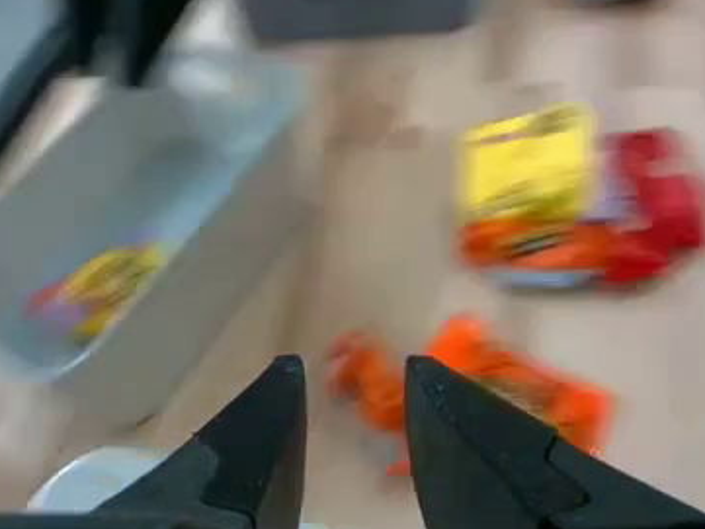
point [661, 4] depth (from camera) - 44.8 cm
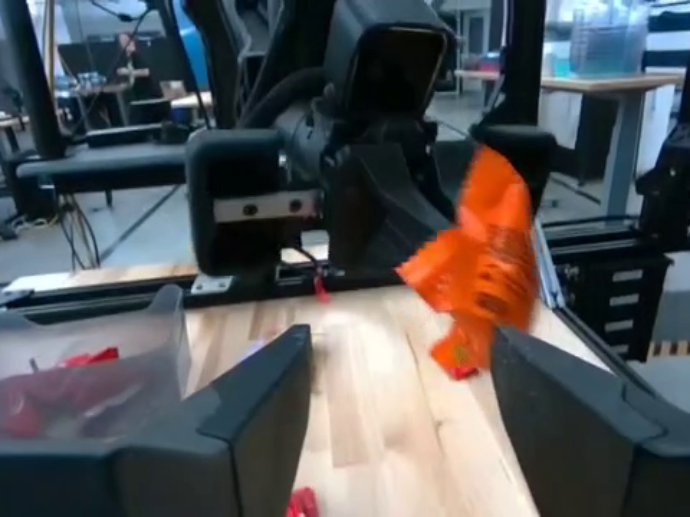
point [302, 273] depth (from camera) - 65.7 cm
